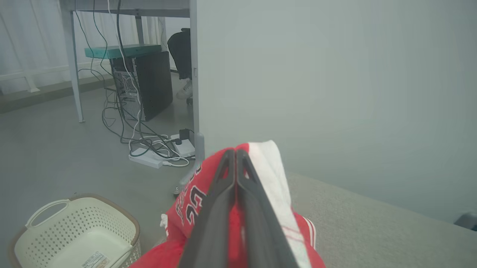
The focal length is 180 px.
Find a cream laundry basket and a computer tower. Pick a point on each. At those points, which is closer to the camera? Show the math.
Cream laundry basket: at (87, 237), depth ≈ 59.6 cm
Computer tower: at (148, 66), depth ≈ 130.5 cm
Comparison: 59.6 < 130.5
Closer to the camera: cream laundry basket
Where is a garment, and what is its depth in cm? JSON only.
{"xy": [179, 40], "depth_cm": 128.7}
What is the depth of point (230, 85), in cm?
64.3
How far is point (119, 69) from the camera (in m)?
1.181
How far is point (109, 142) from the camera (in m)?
1.141
